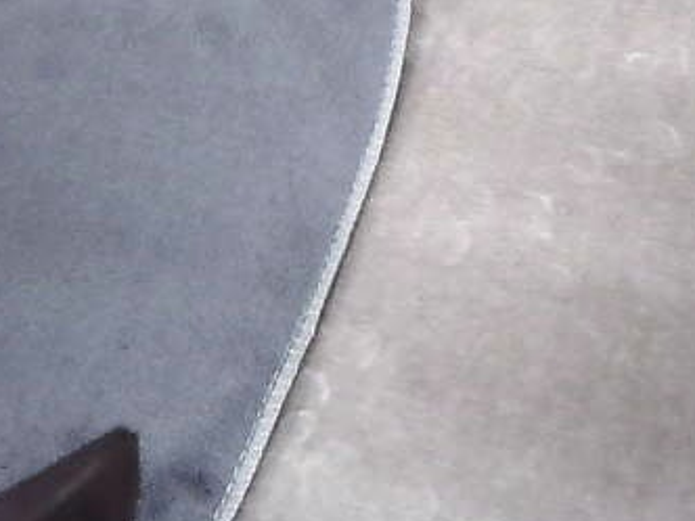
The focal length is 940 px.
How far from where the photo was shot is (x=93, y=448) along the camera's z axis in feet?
0.392

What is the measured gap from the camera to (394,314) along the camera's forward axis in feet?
0.959

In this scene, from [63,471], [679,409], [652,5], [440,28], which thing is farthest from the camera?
[440,28]

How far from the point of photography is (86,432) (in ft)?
1.029

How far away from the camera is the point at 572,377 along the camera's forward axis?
0.868ft

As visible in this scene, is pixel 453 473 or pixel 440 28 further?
pixel 440 28

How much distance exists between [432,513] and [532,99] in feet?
0.440

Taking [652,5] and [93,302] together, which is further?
[93,302]

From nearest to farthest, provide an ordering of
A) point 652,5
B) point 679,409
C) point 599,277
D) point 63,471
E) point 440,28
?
point 63,471
point 679,409
point 599,277
point 652,5
point 440,28

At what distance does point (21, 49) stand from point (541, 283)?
24.1 cm

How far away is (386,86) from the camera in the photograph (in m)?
0.325

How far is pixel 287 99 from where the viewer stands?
0.339 meters

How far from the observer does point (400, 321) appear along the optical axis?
0.291 m

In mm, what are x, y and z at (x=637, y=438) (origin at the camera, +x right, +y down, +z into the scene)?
(78, 48, 252)

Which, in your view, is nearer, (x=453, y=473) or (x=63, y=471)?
(x=63, y=471)

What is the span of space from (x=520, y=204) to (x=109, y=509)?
7.80 inches

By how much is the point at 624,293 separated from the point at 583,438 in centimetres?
4.3

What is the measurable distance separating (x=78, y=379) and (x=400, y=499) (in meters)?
0.119

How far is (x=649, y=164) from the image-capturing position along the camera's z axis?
0.280 m

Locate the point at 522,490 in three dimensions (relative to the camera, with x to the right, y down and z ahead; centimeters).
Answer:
(4.8, 6.3, 25.8)

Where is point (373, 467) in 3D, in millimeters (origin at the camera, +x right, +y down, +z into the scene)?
(8, 60, 276)

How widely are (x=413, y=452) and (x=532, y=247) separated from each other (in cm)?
7.1

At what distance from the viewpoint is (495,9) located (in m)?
0.322
